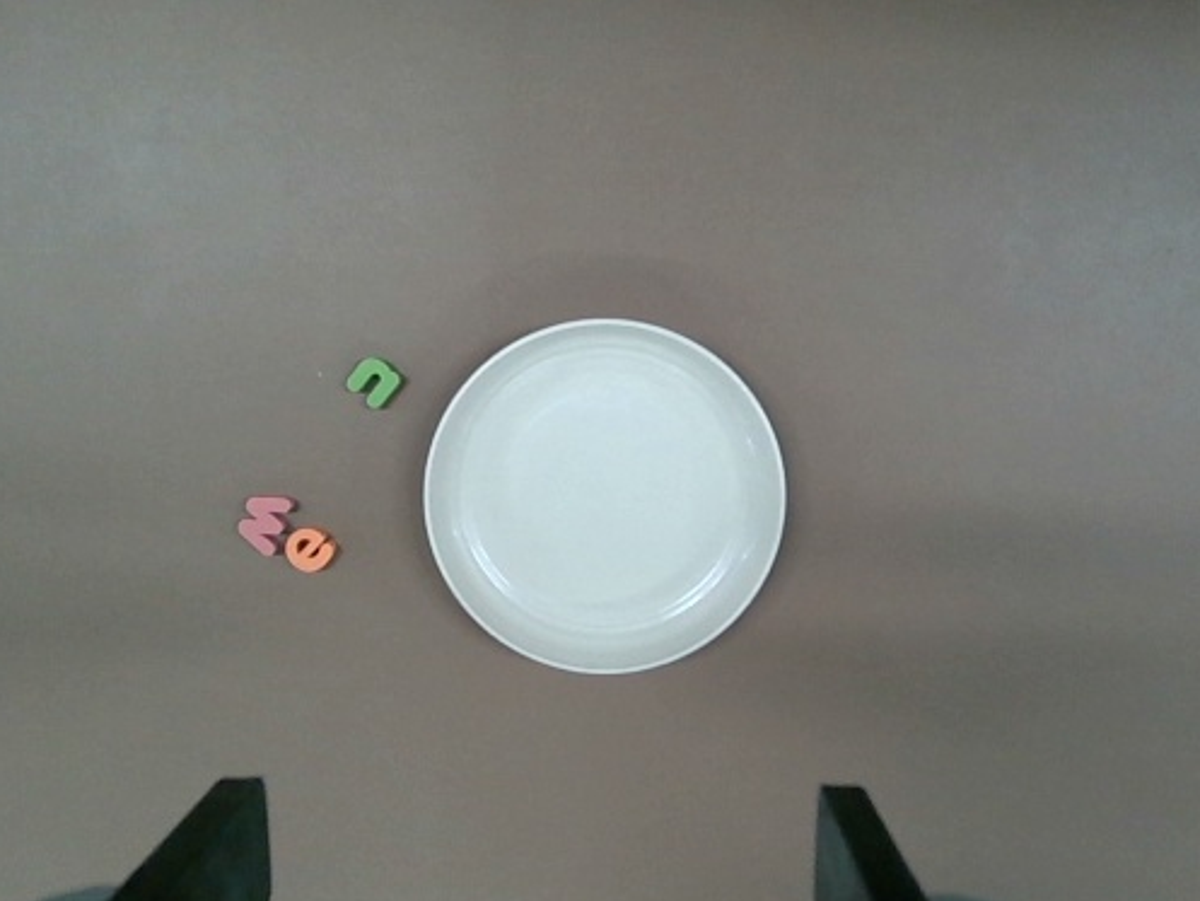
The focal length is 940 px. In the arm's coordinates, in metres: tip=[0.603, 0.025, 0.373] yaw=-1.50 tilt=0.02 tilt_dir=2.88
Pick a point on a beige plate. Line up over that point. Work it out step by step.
Beige plate: at (602, 493)
Going straight down, the gripper lands at: (589, 485)
Offset right in the image ≈ 0.008 m
Offset up in the image ≈ -0.006 m
Image right, in the arm's axes = (cos(yaw), sin(yaw)) = (cos(-1.50), sin(-1.50)) = (0.071, -0.997)
Image up, in the arm's axes = (-sin(yaw), cos(yaw)) = (0.997, 0.071)
Move = offset right * image right + offset up * image up = 0.008 * (0.071, -0.997) + (-0.006) * (0.997, 0.071) = (-0.005, -0.008) m
Target = tip + move = (0.603, 0.025) + (-0.005, -0.008) = (0.598, 0.017) m
Distance to move = sqrt((-0.005)^2 + (-0.008)^2) = 0.009 m
Already lined up (within 0.02 m)? 0.009 < 0.02, so yes
